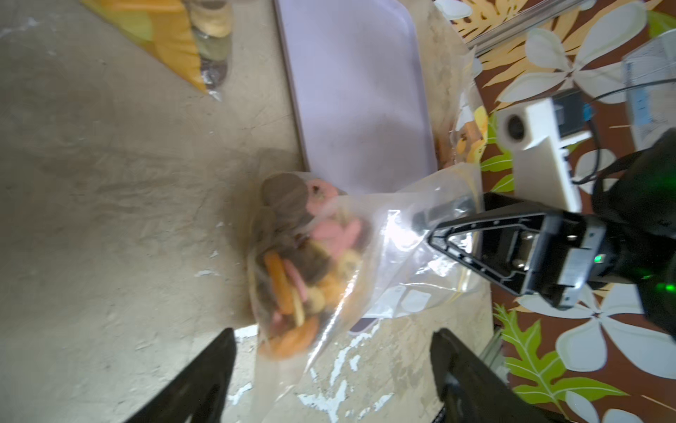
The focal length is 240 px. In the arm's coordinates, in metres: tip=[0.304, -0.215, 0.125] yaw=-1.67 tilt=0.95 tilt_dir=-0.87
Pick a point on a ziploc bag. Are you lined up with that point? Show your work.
Ziploc bag: at (350, 279)
Going straight down, the gripper lands at: (264, 314)
Gap right in the picture ≈ 0.040 m
Gap up in the picture ≈ 0.018 m
Picture right, in the arm's axes = (cos(yaw), sin(yaw)) = (cos(-1.67), sin(-1.67)) = (-0.099, -0.995)
Picture up, in the arm's axes = (-sin(yaw), cos(yaw)) = (0.995, -0.099)
Move = gap right · picture right + gap up · picture up = 0.040 · (-0.099, -0.995) + 0.018 · (0.995, -0.099) = (0.014, -0.042) m
New position = tip + move = (0.304, -0.215) + (0.014, -0.042) = (0.318, -0.257) m
Distance to move = √(0.014² + (-0.042)²) = 0.044 m
Lined up (within 0.02 m)? 0.044 ≥ 0.02, so no
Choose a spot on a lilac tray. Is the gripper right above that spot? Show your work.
Lilac tray: at (350, 43)
Going straight down, the gripper lands at: (264, 314)
Gap right in the picture ≈ 0.119 m
Gap up in the picture ≈ 0.263 m
Picture right, in the arm's axes = (cos(yaw), sin(yaw)) = (cos(-1.67), sin(-1.67)) = (-0.099, -0.995)
Picture up, in the arm's axes = (-sin(yaw), cos(yaw)) = (0.995, -0.099)
Move = gap right · picture right + gap up · picture up = 0.119 · (-0.099, -0.995) + 0.263 · (0.995, -0.099) = (0.250, -0.144) m
New position = tip + move = (0.304, -0.215) + (0.250, -0.144) = (0.554, -0.359) m
Distance to move = √(0.250² + (-0.144)²) = 0.289 m
Lined up (within 0.02 m)? 0.289 ≥ 0.02, so no
